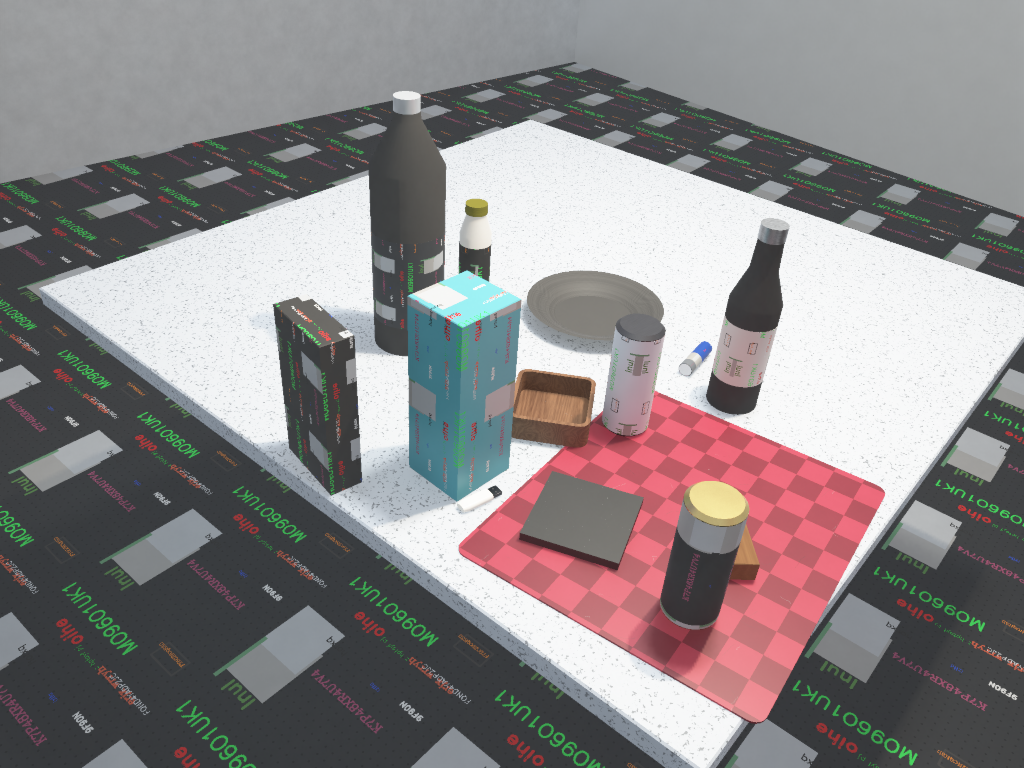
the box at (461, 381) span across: 10.4 centimetres.
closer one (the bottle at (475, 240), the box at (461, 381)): The box.
